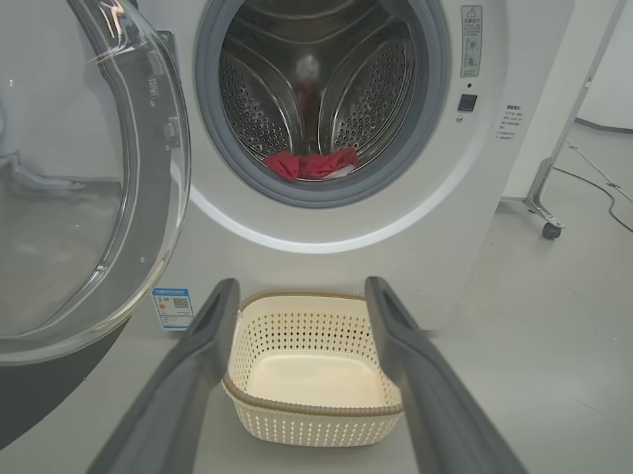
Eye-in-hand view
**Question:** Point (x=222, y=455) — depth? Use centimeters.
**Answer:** around 43.3 cm

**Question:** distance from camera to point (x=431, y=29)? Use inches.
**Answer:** around 15.4 in

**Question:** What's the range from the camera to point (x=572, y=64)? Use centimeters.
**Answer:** around 95.8 cm

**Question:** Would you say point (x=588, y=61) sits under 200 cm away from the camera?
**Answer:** yes

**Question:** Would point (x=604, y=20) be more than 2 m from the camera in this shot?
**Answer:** no

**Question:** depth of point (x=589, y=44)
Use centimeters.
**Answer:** around 93.2 cm

